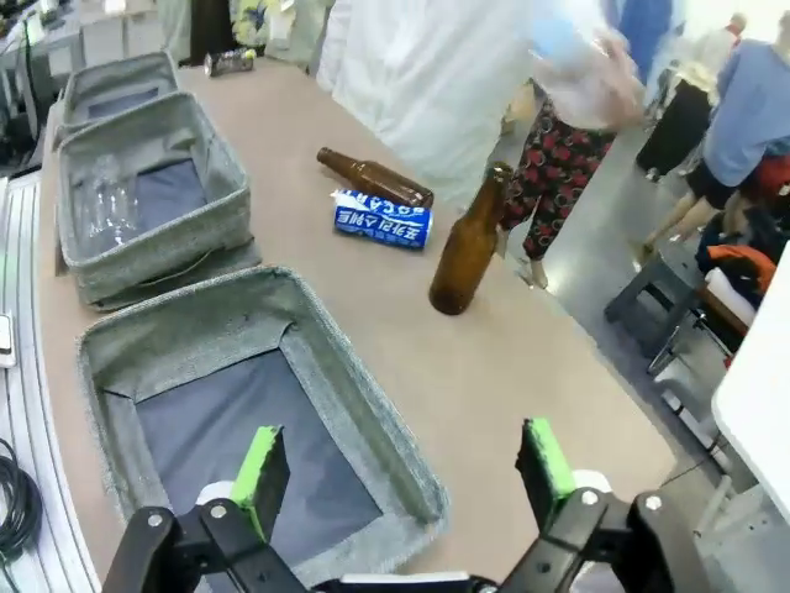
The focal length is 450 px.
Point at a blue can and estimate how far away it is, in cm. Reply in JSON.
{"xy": [372, 216], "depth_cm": 56.3}
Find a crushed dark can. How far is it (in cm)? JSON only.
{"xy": [237, 61], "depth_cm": 86.2}
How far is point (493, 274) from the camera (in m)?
0.59
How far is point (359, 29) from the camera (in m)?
0.78
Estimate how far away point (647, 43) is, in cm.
106.6
